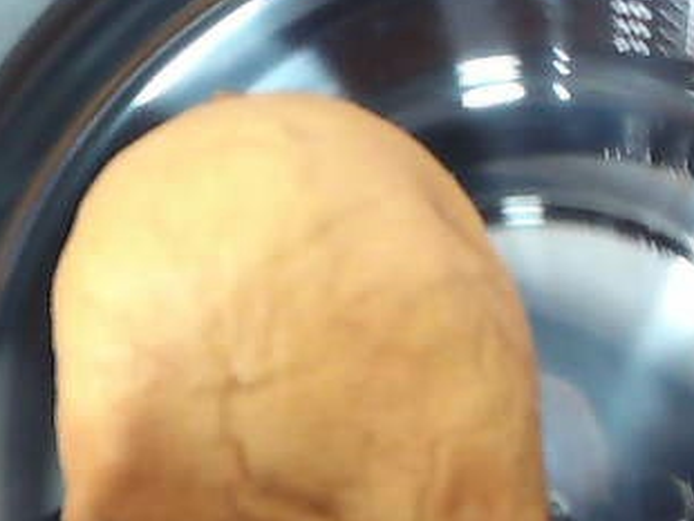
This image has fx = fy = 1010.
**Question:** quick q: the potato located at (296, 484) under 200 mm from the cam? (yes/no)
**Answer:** yes

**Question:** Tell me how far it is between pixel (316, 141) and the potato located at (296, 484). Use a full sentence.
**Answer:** The segment joining pixel (316, 141) and the potato located at (296, 484) has a length of 33 mm.

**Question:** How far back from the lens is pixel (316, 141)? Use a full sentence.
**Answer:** Pixel (316, 141) appears at a camera distance of 100 mm.

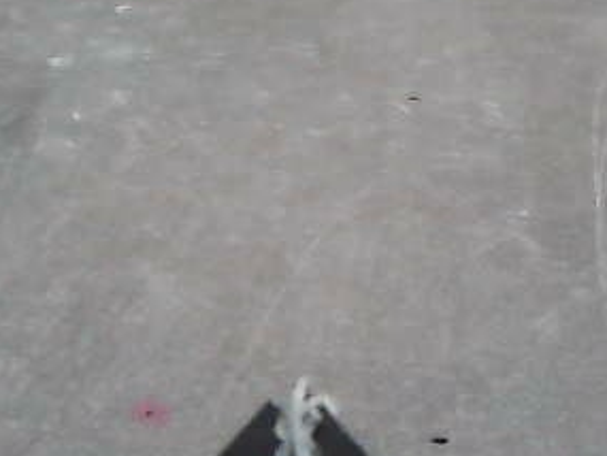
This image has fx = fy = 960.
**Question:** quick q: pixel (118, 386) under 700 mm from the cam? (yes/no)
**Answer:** yes

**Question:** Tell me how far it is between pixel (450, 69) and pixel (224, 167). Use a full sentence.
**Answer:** The segment joining pixel (450, 69) and pixel (224, 167) has a length of 168 mm.

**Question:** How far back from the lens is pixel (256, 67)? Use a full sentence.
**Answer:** Pixel (256, 67) appears at a camera distance of 517 mm.

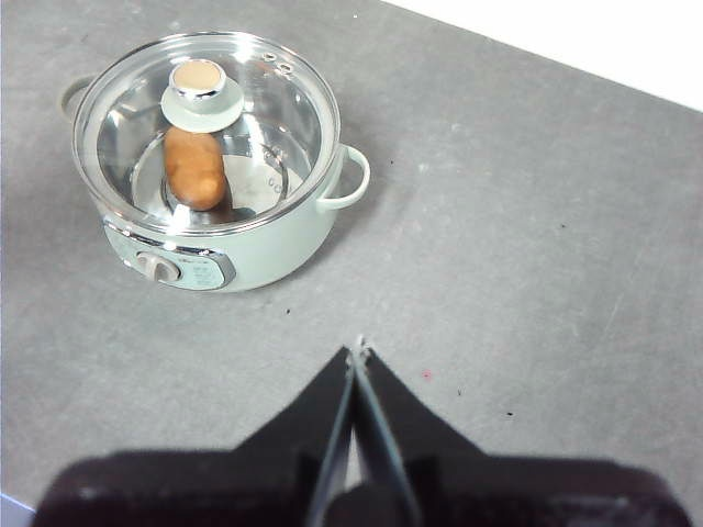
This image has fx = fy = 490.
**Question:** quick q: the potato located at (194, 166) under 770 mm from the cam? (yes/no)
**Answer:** yes

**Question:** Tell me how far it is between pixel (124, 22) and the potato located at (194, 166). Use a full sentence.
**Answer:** The segment joining pixel (124, 22) and the potato located at (194, 166) has a length of 389 mm.

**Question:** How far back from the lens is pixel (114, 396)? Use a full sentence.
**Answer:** Pixel (114, 396) appears at a camera distance of 475 mm.

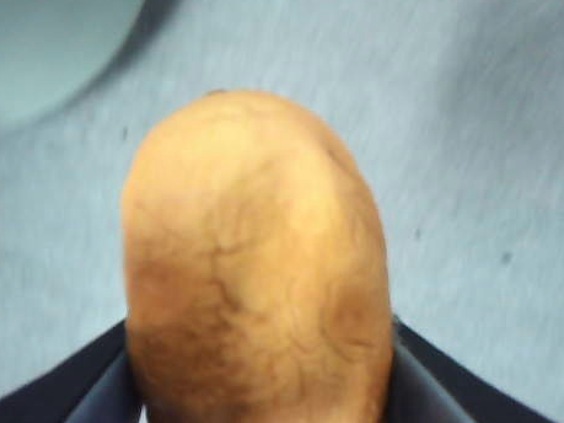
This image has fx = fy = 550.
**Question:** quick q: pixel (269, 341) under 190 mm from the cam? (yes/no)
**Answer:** yes

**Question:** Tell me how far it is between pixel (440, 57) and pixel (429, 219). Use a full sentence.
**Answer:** The segment joining pixel (440, 57) and pixel (429, 219) has a length of 99 mm.

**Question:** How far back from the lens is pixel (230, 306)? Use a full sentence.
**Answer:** Pixel (230, 306) appears at a camera distance of 90 mm.

